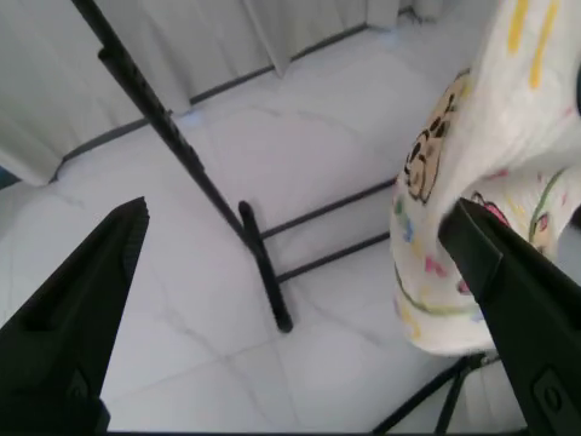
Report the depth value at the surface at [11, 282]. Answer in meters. 1.212 meters
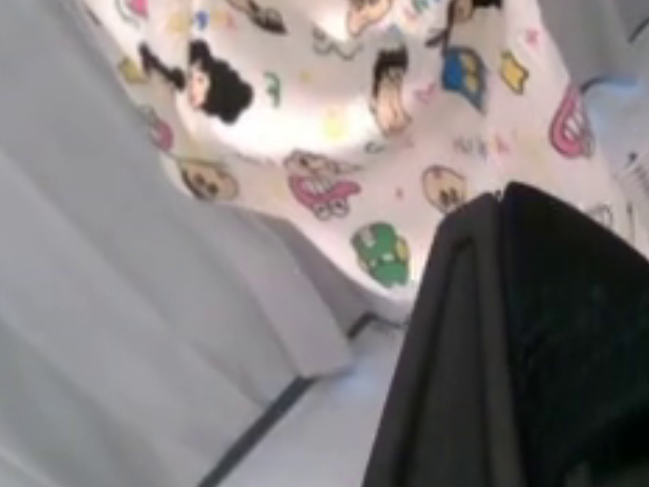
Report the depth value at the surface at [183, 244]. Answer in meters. 1.381 meters
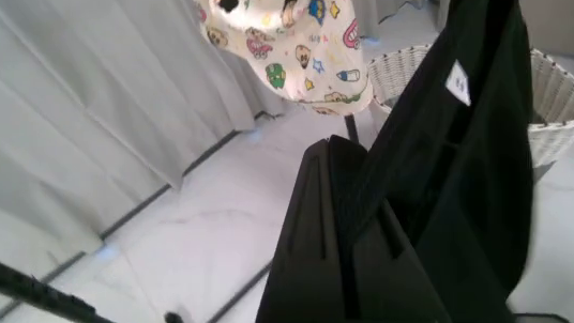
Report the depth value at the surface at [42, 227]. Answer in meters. 1.199 meters
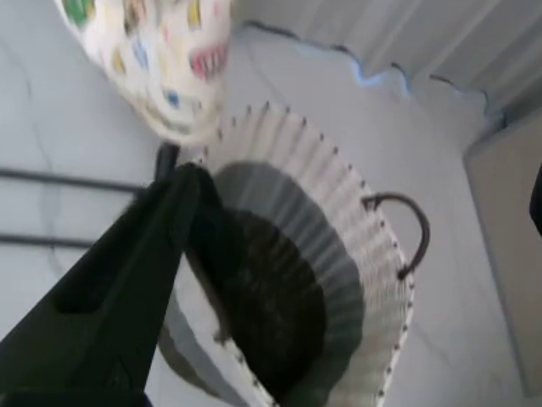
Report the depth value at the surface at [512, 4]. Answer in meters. 1.237 meters
